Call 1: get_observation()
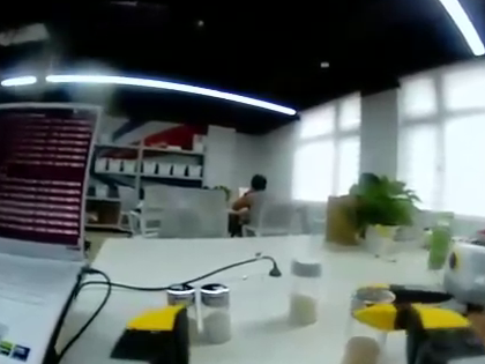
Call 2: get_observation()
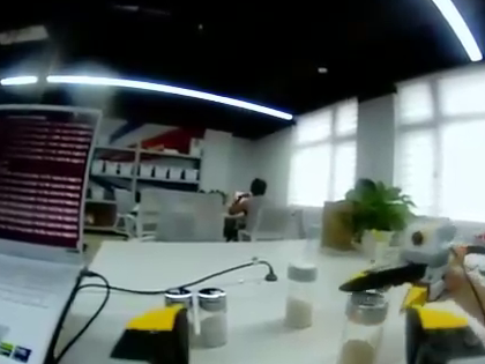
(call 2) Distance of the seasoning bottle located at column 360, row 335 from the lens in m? 0.2 m
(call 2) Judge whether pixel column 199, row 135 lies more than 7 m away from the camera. no
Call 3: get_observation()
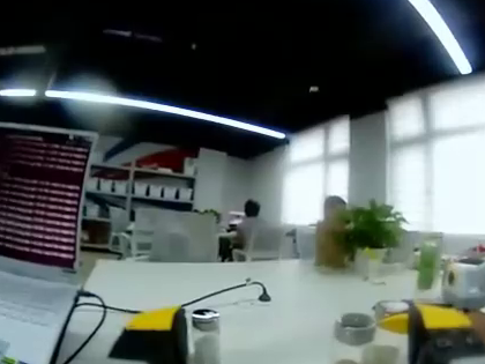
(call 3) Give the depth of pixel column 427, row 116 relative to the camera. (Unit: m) 2.1 m
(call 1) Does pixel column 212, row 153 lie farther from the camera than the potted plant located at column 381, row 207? yes
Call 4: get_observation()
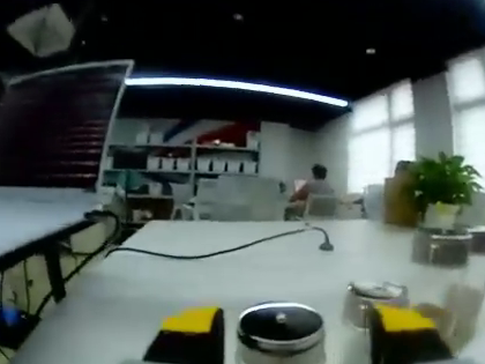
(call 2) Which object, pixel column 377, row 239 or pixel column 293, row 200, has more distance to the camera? pixel column 293, row 200
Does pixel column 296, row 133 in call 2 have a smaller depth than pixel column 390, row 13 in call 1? no
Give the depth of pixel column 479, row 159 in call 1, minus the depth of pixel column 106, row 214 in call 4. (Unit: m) 1.2 m
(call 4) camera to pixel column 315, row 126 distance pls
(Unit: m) 5.8 m
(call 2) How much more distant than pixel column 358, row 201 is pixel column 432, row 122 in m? 1.0 m
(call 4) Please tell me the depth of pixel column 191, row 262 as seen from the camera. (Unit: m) 0.5 m
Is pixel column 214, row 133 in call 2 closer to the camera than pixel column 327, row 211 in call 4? no
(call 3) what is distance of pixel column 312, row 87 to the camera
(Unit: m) 2.8 m
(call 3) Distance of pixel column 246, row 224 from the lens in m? 2.9 m
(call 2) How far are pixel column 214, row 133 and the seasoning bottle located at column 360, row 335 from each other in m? 5.5 m
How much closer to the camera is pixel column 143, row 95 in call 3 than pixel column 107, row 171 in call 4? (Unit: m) 0.8 m
